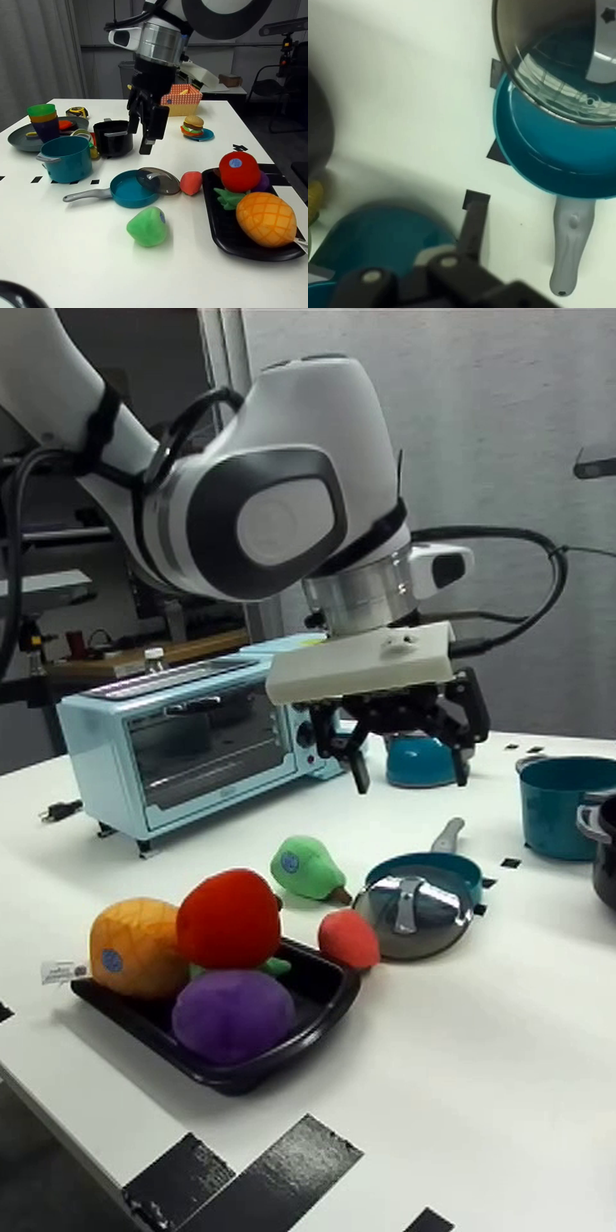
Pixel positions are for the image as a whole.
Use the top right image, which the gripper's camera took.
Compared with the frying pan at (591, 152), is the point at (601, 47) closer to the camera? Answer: Yes
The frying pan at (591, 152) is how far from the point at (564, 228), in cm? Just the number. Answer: 5.5
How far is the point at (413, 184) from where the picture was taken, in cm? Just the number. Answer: 32.0
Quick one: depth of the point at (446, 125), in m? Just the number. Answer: 0.288
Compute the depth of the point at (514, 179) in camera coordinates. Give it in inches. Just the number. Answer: 11.9
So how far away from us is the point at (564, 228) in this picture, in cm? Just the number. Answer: 28.7
